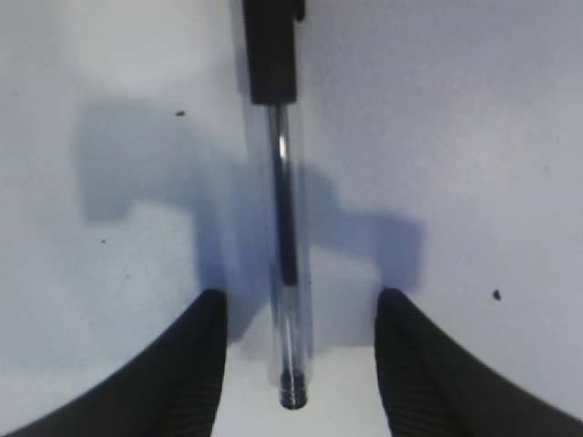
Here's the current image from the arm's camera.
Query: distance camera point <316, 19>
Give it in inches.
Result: 4 in
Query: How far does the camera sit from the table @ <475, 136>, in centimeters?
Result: 10 cm
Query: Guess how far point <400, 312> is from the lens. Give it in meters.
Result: 0.10 m
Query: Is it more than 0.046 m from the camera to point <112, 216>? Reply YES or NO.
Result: YES
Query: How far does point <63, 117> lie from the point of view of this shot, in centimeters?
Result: 10 cm
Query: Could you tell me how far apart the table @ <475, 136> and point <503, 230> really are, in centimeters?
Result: 3 cm
